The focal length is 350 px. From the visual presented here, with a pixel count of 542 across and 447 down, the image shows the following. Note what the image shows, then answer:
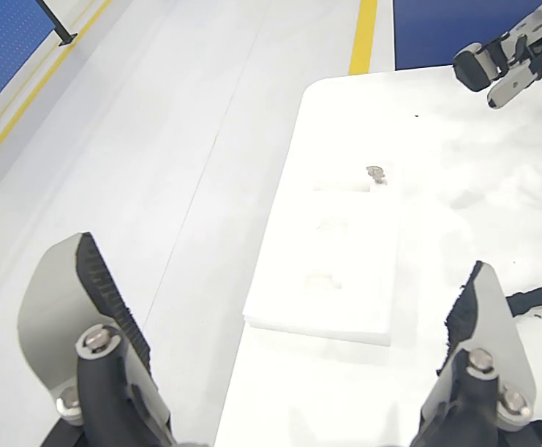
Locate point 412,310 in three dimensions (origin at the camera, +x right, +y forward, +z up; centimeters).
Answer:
(18.8, 44.9, -11.6)

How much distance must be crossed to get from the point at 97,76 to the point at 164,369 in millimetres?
2266

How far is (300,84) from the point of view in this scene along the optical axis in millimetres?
1843

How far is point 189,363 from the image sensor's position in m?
1.161

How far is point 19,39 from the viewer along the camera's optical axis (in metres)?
2.765

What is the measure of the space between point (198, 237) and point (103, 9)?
3027 millimetres

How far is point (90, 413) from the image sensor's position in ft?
0.232

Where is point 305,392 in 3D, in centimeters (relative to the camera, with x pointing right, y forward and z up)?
(4.3, 42.4, -21.2)

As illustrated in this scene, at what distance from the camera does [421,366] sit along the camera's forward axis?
15.91 inches

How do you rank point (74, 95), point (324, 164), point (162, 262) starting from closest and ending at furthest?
point (324, 164), point (162, 262), point (74, 95)

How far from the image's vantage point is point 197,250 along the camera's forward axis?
142.6 cm

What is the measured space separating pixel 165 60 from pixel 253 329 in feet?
7.755

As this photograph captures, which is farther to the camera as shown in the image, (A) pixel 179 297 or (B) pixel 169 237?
(B) pixel 169 237

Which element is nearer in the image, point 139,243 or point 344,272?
point 344,272

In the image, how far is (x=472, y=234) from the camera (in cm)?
48.4

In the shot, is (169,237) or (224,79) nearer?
(169,237)

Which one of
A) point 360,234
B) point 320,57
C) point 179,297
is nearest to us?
point 360,234

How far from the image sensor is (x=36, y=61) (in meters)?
2.937

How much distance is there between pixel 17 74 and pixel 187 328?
9.053 feet

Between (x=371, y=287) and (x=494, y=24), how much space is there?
0.605 metres

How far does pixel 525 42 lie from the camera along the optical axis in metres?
0.354

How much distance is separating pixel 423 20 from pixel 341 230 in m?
0.510

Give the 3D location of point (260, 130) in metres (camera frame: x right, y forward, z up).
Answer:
(-0.048, 1.731, 0.448)
